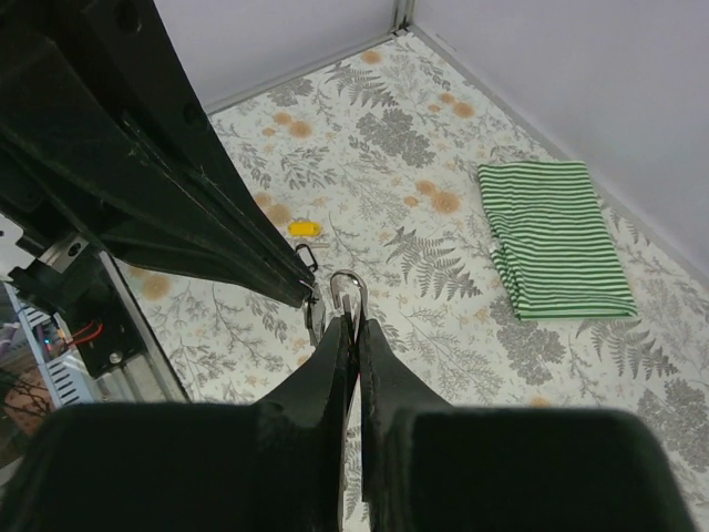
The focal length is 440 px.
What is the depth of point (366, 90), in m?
0.805
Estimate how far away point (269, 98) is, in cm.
77.9
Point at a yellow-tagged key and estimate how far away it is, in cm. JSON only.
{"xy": [299, 227], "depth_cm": 65.0}
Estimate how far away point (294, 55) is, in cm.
84.0
